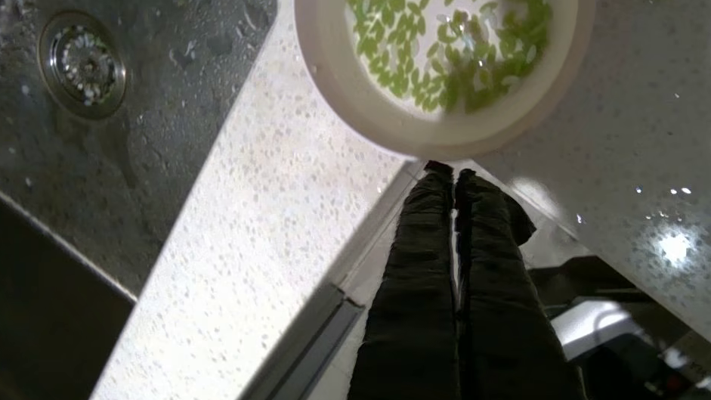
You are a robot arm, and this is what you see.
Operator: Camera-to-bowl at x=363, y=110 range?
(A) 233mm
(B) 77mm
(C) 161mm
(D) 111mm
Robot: (A)
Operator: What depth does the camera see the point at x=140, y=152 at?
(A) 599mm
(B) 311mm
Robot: (A)
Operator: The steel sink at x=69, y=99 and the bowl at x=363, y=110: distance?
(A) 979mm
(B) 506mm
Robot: (B)
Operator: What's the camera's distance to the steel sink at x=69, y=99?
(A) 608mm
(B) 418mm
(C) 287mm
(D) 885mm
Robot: (A)
